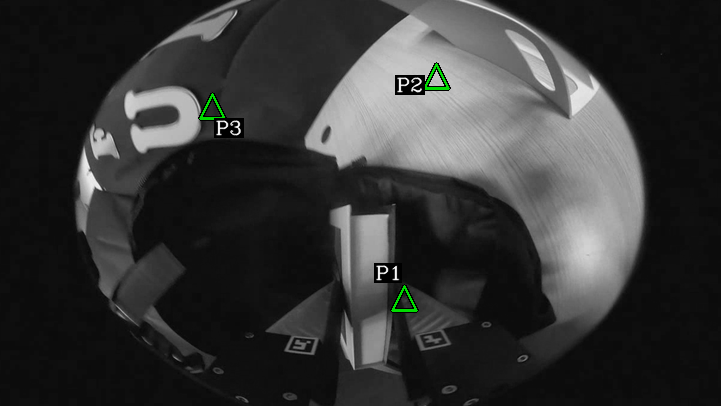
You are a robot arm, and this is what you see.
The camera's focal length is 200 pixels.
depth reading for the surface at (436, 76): 20.6 centimeters
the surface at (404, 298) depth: 10.4 centimeters
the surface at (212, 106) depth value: 32.5 centimeters
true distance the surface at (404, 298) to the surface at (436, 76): 30.7 centimeters
